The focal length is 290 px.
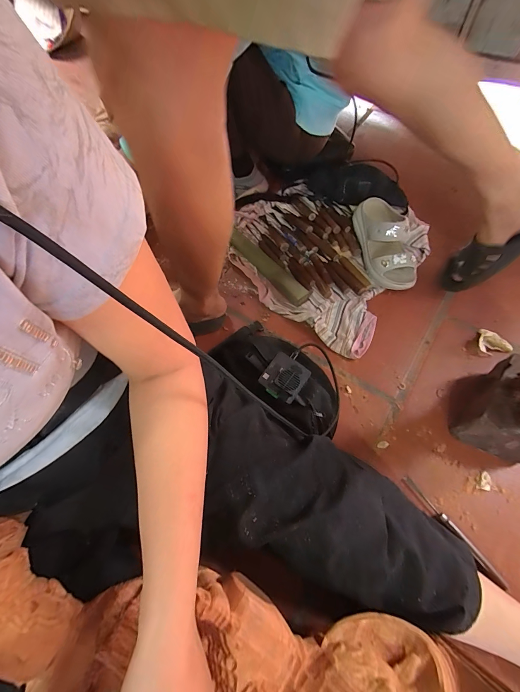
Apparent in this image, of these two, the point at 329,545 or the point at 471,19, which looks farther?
the point at 471,19

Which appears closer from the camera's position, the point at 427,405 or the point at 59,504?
the point at 59,504

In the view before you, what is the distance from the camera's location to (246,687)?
27.7 centimetres

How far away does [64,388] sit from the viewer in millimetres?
221

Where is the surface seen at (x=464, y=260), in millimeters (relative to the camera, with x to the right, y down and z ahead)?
(452, -187, 647)

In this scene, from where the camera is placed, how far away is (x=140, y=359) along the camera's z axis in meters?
0.244

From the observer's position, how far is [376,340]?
0.657 meters

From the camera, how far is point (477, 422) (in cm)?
48.9

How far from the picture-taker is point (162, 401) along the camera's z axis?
26.3cm

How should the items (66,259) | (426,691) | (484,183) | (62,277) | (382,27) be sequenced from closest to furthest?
(66,259), (62,277), (426,691), (382,27), (484,183)

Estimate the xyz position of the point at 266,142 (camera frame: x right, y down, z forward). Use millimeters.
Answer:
(20, -579, 842)

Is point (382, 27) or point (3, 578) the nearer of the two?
point (3, 578)

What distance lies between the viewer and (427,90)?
1.308ft

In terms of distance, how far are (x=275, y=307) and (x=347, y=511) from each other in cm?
46.1

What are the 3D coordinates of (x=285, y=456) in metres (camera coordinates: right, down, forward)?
(0.034, 0.147, 0.383)

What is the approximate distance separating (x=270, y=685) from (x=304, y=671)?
0.122ft

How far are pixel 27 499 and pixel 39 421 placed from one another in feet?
0.441

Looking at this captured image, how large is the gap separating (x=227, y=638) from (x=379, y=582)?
0.655ft

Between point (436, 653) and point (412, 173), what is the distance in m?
1.189

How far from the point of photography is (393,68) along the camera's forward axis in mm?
372

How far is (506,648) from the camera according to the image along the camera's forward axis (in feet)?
1.239

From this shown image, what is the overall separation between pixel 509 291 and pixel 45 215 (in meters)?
0.875

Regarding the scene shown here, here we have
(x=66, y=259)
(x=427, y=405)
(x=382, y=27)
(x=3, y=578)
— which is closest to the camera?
(x=66, y=259)
